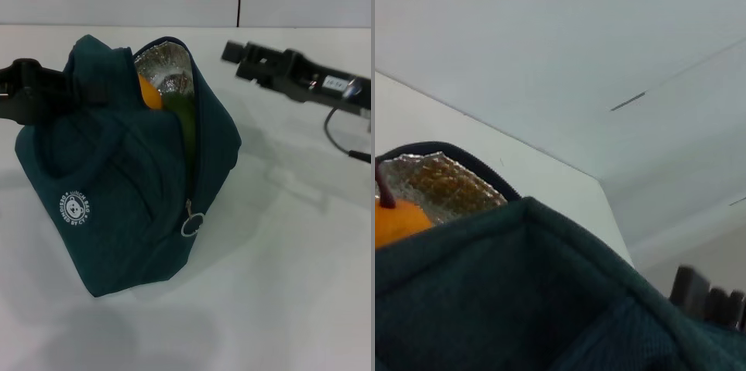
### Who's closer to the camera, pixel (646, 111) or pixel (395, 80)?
Pixel (395, 80)

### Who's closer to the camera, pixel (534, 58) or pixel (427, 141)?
Pixel (427, 141)

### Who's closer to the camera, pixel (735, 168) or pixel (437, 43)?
Pixel (437, 43)

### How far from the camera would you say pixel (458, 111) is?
~648 millimeters

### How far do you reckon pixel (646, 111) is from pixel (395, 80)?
~326 millimeters

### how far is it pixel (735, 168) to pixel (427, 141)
~735 millimeters

